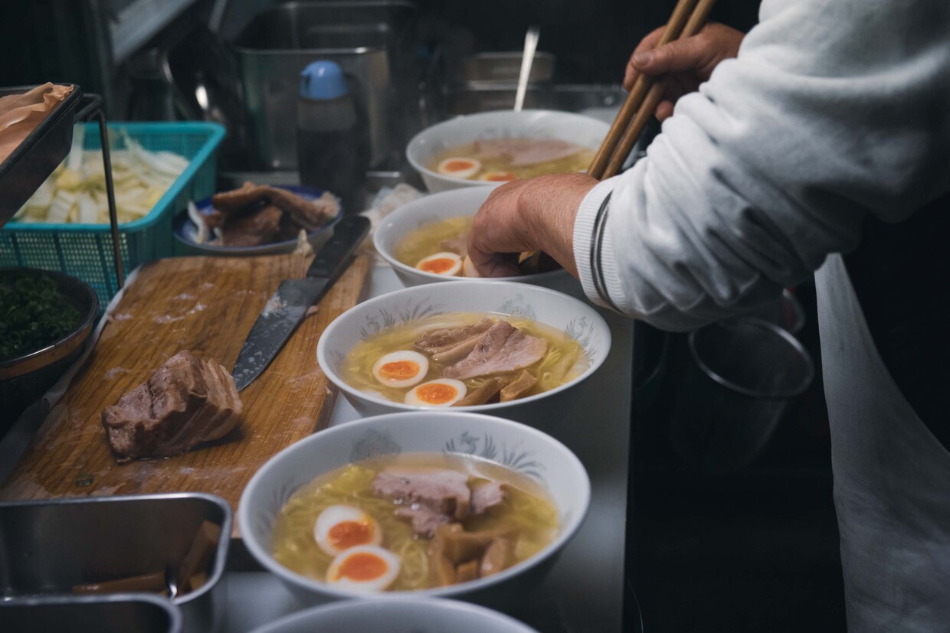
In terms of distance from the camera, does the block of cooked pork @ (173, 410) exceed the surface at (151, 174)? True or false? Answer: False
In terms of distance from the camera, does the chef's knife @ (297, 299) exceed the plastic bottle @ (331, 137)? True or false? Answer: False
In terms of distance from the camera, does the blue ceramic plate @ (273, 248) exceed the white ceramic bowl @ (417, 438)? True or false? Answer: True
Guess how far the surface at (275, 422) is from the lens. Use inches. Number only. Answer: 36.5
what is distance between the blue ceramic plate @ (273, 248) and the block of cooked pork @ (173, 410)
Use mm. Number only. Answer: 298
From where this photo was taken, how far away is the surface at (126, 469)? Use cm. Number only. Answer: 88.9
